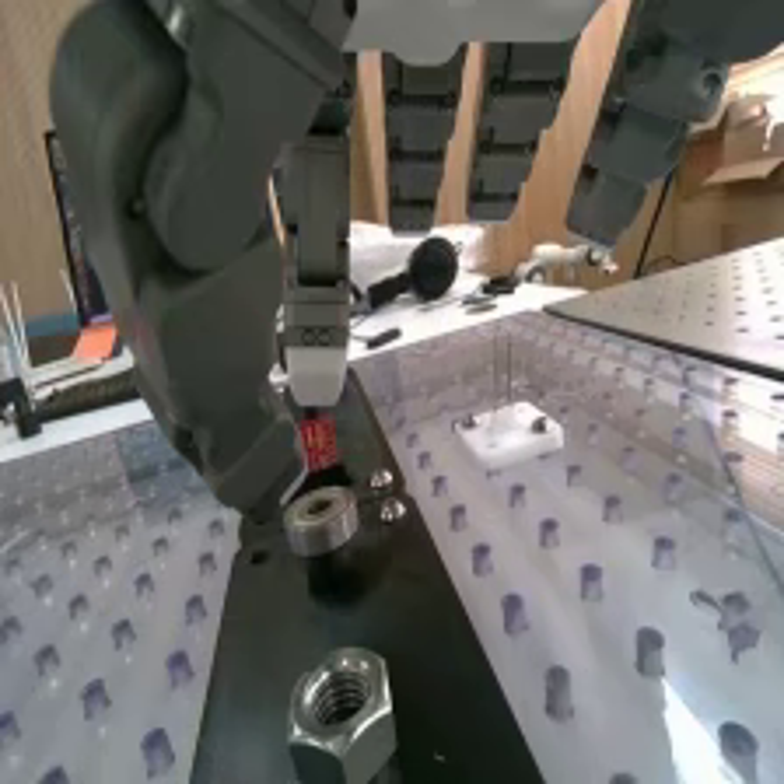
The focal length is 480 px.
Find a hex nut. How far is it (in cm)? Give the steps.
Location: (358, 757)
Edges: (288, 715), (393, 715)
Apparent size = 393 - 288 = 105 px
Actual size: about 1.9 cm
Depth = focal length * actual size / apparent size = 480 * 1.9 / 105 = 8.7 cm
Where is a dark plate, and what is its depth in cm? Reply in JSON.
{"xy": [449, 708], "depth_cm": 10.3}
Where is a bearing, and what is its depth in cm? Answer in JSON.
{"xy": [323, 519], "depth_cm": 14.7}
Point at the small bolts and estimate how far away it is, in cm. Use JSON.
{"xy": [393, 509], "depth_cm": 17.7}
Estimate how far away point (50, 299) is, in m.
2.394
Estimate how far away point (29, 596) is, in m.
0.199
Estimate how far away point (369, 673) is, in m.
0.092
